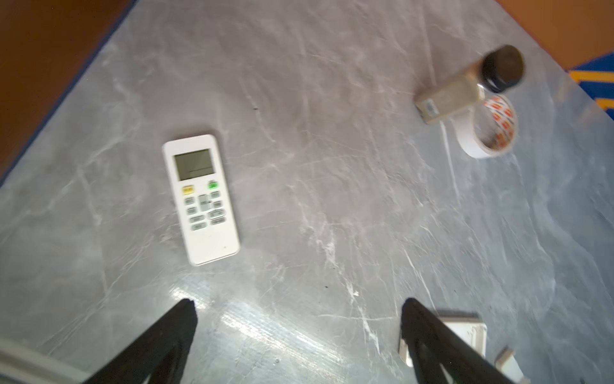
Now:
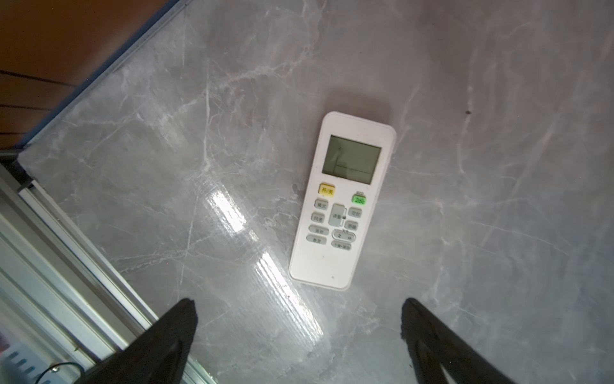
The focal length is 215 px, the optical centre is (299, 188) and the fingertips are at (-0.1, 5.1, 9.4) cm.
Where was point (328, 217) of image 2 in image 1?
[199, 207]
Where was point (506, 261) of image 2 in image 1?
[333, 178]
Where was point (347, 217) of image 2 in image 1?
[212, 200]
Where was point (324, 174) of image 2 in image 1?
[181, 181]
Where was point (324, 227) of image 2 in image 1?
[199, 215]
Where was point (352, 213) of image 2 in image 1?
[214, 196]
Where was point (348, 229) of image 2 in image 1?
[216, 208]
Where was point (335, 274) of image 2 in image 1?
[225, 243]
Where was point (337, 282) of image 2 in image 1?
[230, 249]
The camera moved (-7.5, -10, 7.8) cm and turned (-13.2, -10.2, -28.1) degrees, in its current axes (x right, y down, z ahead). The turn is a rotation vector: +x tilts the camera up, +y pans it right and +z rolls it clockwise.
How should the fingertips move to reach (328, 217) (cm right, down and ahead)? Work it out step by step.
Same point in image 1: (199, 207)
Lens distortion: small
Without the rotation = (199, 207) rotated by (13.2, 10.2, 28.1) degrees = (253, 120)
Disparity in y = 120 - 217 = -97 px
Pixels from centre = 120 - 188 = -68 px
Depth = (focal length × move down - pixels from centre × move ahead) / disparity = (215 × (-10) - (-68) × 7.8) / (-97) = (-2150 - (-530.4)) / (-97) = -1619.6 / (-97) = 16.7 cm
Right of the camera ≈ 2.3 cm
Down from the camera ≈ 2.1 cm
From the fingertips = (right, down, depth) - fingertips = (2.3, 2.1, 16.7) - (-0.1, 5.1, 9.4) = (2.4, -3.0, 7.3) cm
Is that point where the fingertips would close? no
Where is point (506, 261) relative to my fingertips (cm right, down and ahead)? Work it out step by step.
Same point in image 1: (333, 178)
Lens distortion: small
Without the rotation = (333, 178) rotated by (13.2, 10.2, 28.1) degrees = (387, 156)
Disparity in x = 387 - 506 = -119 px
Pixels from centre = 387 - 299 = 88 px
Depth = (focal length × move right - pixels from centre × move ahead) / disparity = (215 × (-7.5) - 88 × 7.8) / (-119) = (-1612.5 - 686.4) / (-119) = -2298.9 / (-119) = 19.3 cm
Right of the camera ≈ 18.6 cm
Down from the camera ≈ 6.1 cm
From the fingertips = (right, down, depth) - fingertips = (18.6, 6.1, 19.3) - (-0.1, 5.1, 9.4) = (18.7, 1.0, 9.9) cm
Is that point where the fingertips would close? no
